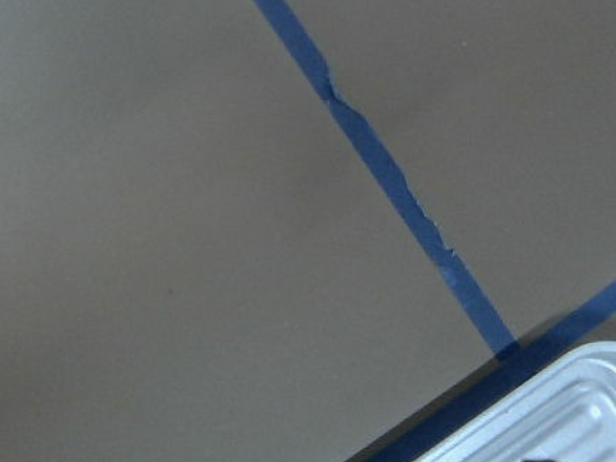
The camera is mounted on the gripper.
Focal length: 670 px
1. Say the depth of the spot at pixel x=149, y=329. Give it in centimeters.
24.5
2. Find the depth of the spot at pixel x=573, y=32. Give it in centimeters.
26.6
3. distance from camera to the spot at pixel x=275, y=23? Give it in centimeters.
25.4
